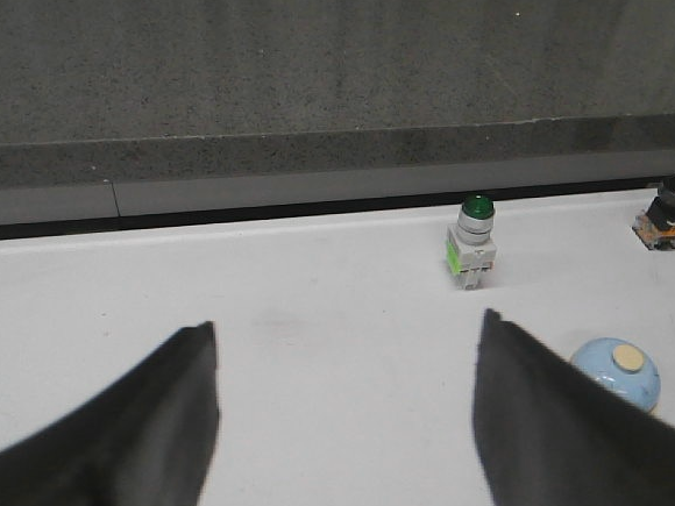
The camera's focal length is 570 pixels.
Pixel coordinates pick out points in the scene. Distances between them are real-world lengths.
The distance separating the spot at pixel 205,249 and the spot at pixel 516,241 is roughly 11 inches.
The camera sees the spot at pixel 512,120 at a depth of 20 inches.
The camera is separated from the spot at pixel 205,249 by 20 inches.
In the real scene, the spot at pixel 512,120 and the spot at pixel 321,166 are separated by 7 inches, point to point.
Seen from the camera, the spot at pixel 393,15 lies at a depth of 26 inches.
The spot at pixel 321,166 sits 20 inches from the camera.
The range from the camera to the spot at pixel 524,293 is 19 inches.
